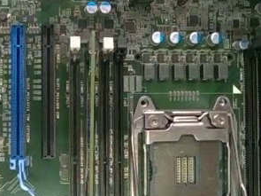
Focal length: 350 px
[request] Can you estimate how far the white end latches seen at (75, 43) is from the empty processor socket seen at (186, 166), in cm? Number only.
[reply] 11
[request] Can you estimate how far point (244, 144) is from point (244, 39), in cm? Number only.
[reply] 8
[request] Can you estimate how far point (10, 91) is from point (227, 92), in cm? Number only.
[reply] 15
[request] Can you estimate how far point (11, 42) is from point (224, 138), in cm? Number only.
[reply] 16
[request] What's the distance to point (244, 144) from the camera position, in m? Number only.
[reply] 0.26
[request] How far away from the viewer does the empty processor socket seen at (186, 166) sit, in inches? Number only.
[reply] 10
